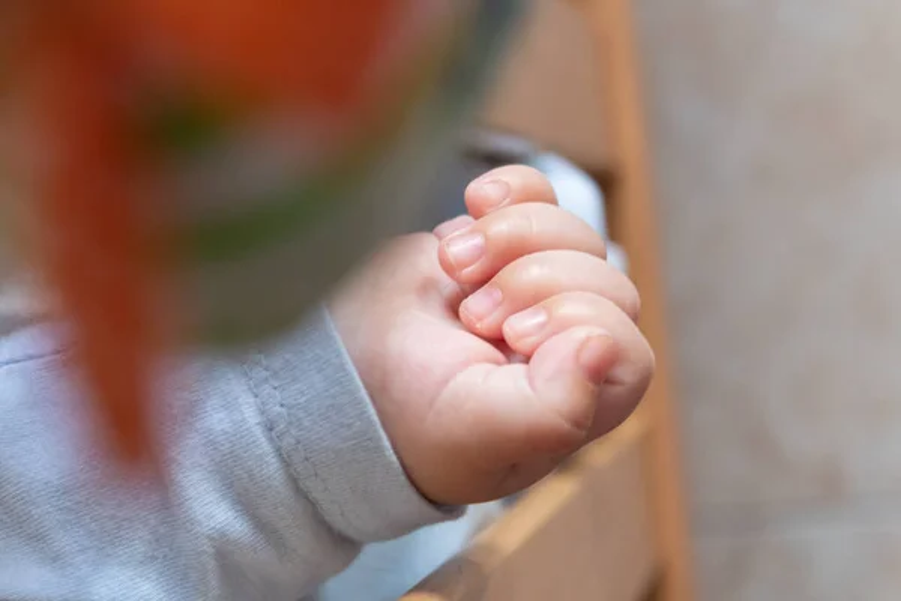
what is distance of the sleeve cuff at column 335, row 436 to the camera
A. 51.8 cm
B. 36.4 cm
C. 25.6 cm
D. 18.0 cm

C

Guess how far pixel column 17, row 446 is from the lens.
A. 79.9 cm
B. 44.2 cm
C. 24.5 cm
D. 144.5 cm

C

What's the camera's distance to pixel column 386, row 331?
A. 7.0 cm
B. 25.7 cm
C. 3.6 cm
D. 13.4 cm

B

Pixel column 298, row 499 closer than 20 cm to the lens?
A. Yes
B. No

B

